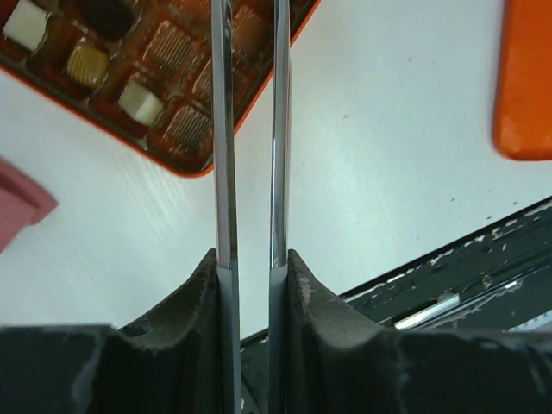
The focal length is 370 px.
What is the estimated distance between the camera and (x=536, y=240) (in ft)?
1.228

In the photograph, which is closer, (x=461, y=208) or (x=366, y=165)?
(x=366, y=165)

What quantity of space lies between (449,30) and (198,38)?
205mm

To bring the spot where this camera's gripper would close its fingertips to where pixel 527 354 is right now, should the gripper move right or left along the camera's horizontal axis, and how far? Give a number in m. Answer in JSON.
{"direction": "right", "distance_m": 0.031}

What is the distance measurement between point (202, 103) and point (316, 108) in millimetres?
93

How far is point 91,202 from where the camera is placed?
0.978 feet

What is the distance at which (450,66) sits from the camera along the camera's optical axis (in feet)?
1.047

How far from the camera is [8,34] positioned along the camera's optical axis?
0.222 metres

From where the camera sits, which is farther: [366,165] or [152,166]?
[366,165]

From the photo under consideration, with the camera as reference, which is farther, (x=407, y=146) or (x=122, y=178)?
(x=407, y=146)

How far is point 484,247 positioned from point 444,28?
203 mm

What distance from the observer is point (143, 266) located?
0.319 m

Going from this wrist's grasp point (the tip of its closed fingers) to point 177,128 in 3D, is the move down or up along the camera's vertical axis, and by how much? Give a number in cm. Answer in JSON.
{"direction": "up", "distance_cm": 7.9}

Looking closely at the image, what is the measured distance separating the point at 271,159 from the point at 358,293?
15.5cm

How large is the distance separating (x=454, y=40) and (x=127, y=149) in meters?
0.283

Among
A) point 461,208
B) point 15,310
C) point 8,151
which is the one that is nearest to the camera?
point 8,151

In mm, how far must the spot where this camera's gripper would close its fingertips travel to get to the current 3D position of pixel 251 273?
193

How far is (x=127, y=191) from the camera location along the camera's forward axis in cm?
30.1

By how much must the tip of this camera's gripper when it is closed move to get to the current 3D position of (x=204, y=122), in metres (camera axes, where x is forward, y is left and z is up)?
(0.138, 0.047, 0.085)

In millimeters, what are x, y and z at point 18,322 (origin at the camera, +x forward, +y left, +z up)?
(312, 225, -100)

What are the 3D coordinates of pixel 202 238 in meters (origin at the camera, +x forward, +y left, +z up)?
(0.321, 0.064, -0.027)

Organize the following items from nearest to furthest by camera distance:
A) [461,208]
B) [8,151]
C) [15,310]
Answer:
[8,151] → [15,310] → [461,208]

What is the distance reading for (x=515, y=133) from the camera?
33.9 centimetres

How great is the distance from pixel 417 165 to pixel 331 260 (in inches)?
4.52

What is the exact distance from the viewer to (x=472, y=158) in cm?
34.3

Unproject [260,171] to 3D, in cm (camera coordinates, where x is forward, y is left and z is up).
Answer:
(31.5, 1.3, 3.0)

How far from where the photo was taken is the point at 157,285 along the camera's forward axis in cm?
32.5
